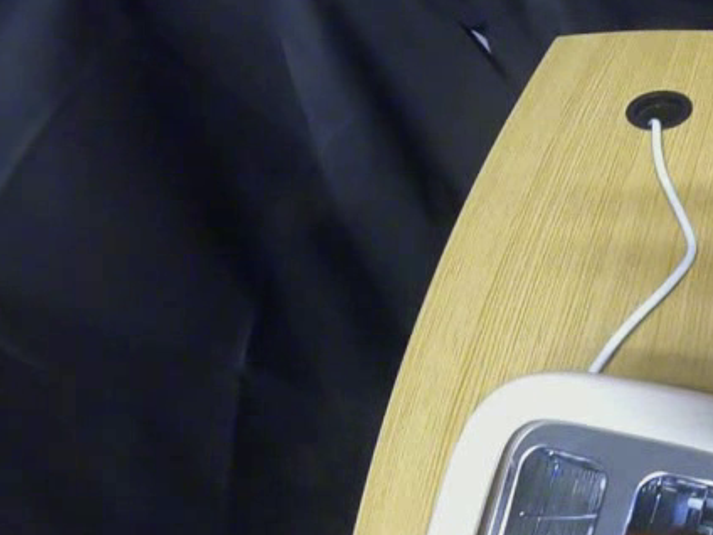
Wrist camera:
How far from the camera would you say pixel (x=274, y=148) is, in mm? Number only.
741

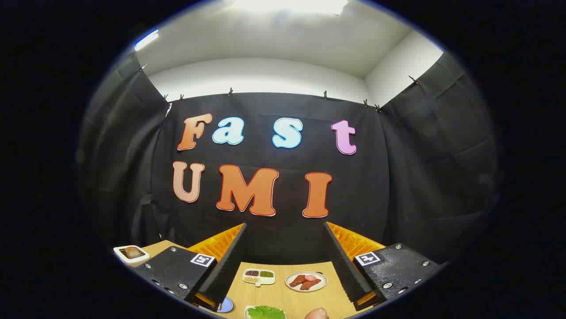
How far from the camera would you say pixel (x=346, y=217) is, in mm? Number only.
783

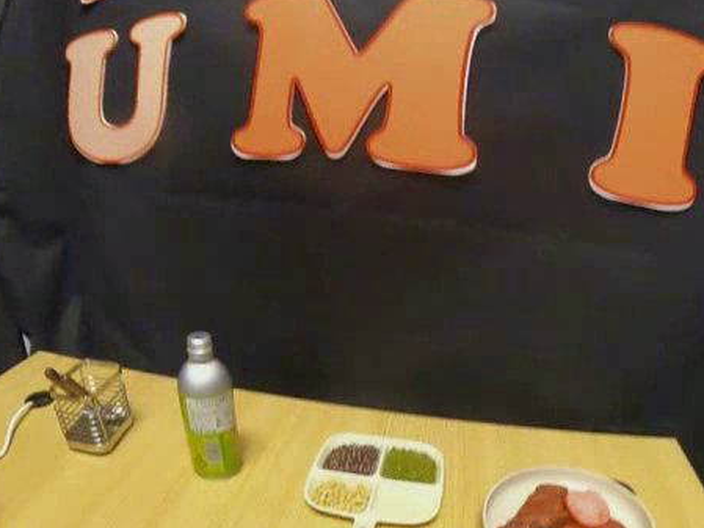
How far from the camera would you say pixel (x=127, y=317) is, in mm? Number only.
969

